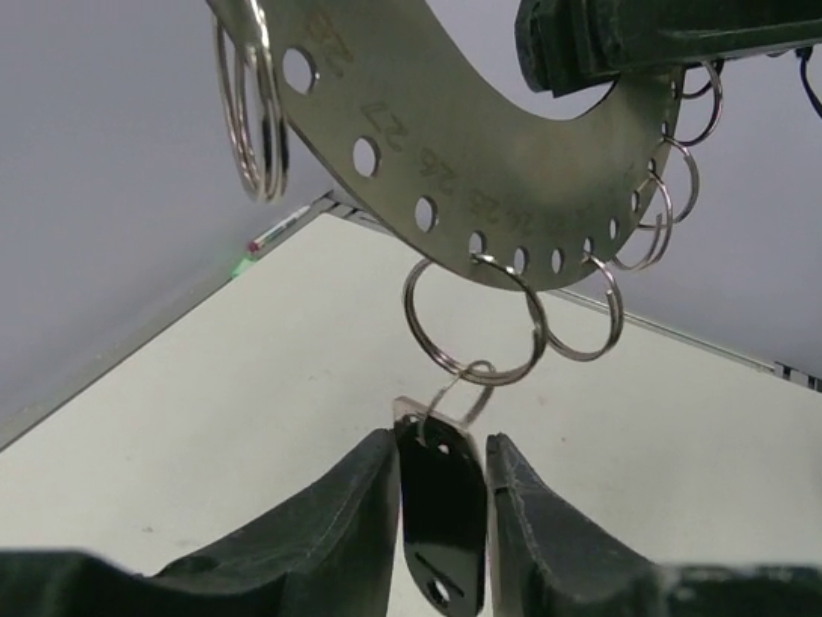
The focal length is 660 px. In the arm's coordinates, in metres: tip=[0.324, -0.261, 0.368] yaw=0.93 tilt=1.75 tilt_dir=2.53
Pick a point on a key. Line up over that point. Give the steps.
Key: at (444, 521)
Spot straight below the gripper: below the picture
Offset right in the picture ≈ 0.001 m
Offset up in the picture ≈ -0.024 m (measured in the arm's xy plane; from this camera angle, the point appears above the landing spot)
Picture right, in the arm's axes = (cos(yaw), sin(yaw)) = (cos(0.93), sin(0.93)) = (0.598, 0.802)
Picture up, in the arm's axes = (-sin(yaw), cos(yaw)) = (-0.802, 0.598)
Move = offset right × picture right + offset up × picture up = 0.001 × (0.598, 0.802) + (-0.024) × (-0.802, 0.598) = (0.020, -0.014) m
New position = tip + move = (0.324, -0.261) + (0.020, -0.014) = (0.344, -0.275) m
Length of the move = √(0.020² + (-0.014)²) = 0.024 m
Lined up to begin with (within 0.02 m)? 0.024 ≥ 0.02, so no
